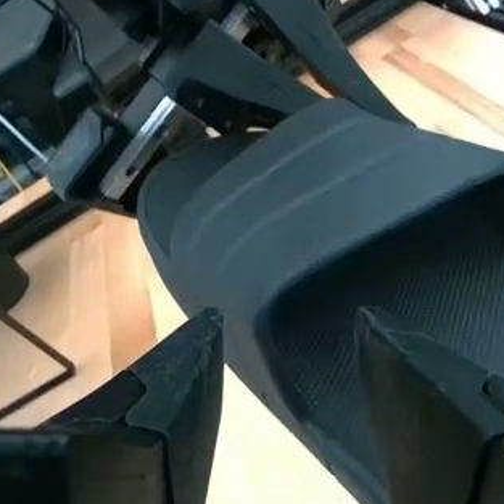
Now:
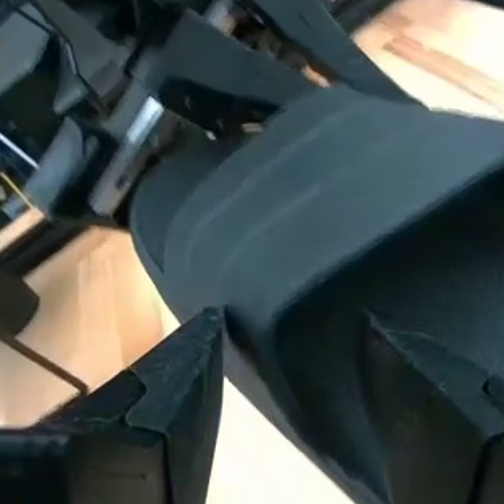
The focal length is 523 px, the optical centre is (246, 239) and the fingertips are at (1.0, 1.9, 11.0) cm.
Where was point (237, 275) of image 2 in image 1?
[237, 266]
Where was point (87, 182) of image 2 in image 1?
[100, 168]
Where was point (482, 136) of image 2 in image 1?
[459, 157]
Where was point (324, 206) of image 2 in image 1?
[320, 209]
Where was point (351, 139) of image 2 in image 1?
[348, 150]
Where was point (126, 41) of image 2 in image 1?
[147, 41]
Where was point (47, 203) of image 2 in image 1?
[64, 185]
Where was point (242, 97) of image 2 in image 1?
[251, 103]
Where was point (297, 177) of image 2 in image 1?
[298, 180]
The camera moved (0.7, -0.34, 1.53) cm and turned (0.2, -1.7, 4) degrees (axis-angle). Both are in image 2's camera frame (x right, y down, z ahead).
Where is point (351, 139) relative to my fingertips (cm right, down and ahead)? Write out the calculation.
In image 1: (348, 150)
Lens distortion: small
Without the rotation = (348, 150) rotated by (-0.2, 1.7, -4) degrees = (358, 144)
Disparity in x = 358 - 351 = 7 px, too small to triangulate
Estimated depth: about 12.2 cm
Right of the camera = (x - centre x) * depth / focal length = (351 - 246) * 12.2 / 523 = 2.4 cm
Down from the camera = (y - centre y) * depth / focal length = (139 - 239) * 12.2 / 523 = -2.3 cm
From the fingertips = (right, down, depth) - fingertips = (2.4, -2.3, 12.2) - (1.0, 1.9, 11.0) = (1.4, -4.2, 1.2) cm
If I closed now, would that point be between the fingertips? no
